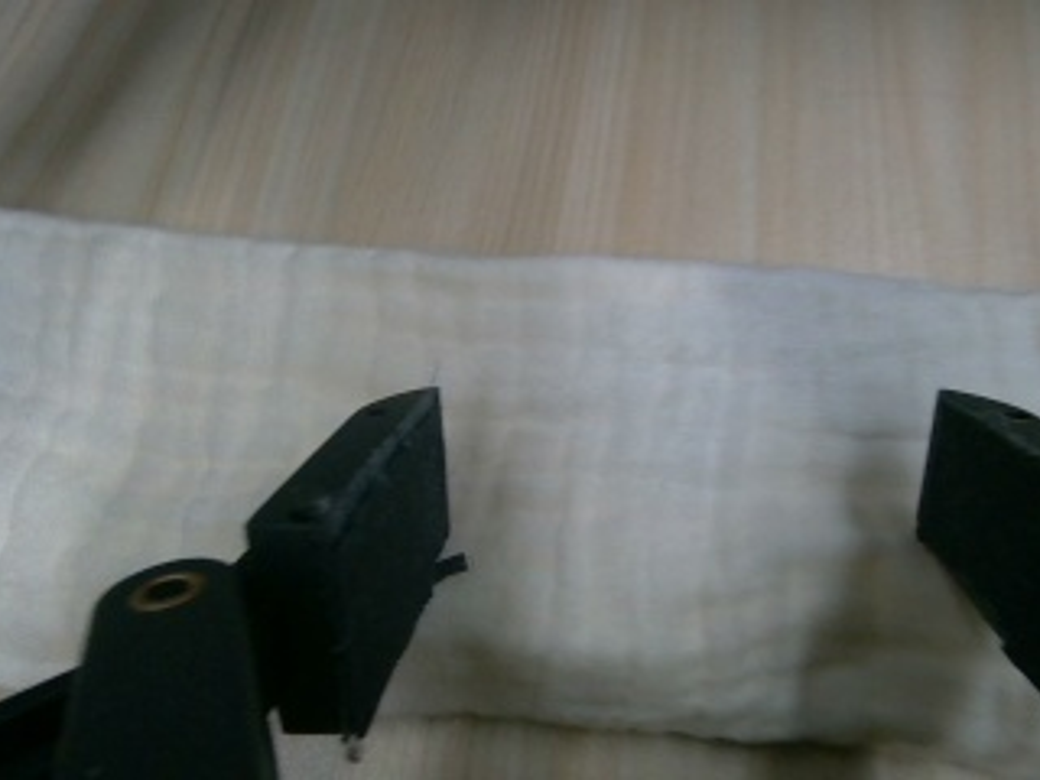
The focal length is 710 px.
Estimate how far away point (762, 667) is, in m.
0.109
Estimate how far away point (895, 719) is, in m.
0.106
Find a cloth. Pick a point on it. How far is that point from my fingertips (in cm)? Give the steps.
Where the fingertips would meet: pixel (684, 437), depth ≈ 11.4 cm
Cloth: pixel (703, 593), depth ≈ 11.3 cm
Forward = object depth - fingertip depth = 11.3 - 11.4 = -0.1 cm
Right of the fingertips ≈ 0.3 cm
Down from the fingertips ≈ 2.5 cm
Total distance = √(forward² + right² + down²) = √((-0.1)² + 0.3² + 2.5²) = 2.5 cm
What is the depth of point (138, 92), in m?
0.151
